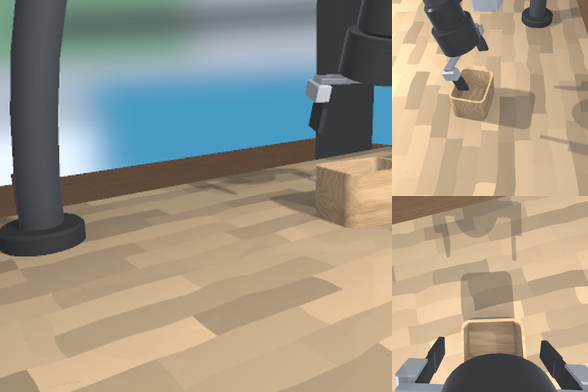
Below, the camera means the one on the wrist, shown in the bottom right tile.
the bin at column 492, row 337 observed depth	22.8 centimetres.
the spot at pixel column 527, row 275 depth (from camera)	25.1 centimetres.
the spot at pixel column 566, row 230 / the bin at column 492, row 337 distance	26.8 centimetres.
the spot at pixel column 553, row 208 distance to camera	27.5 centimetres.
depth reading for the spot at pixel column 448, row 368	22.0 centimetres.
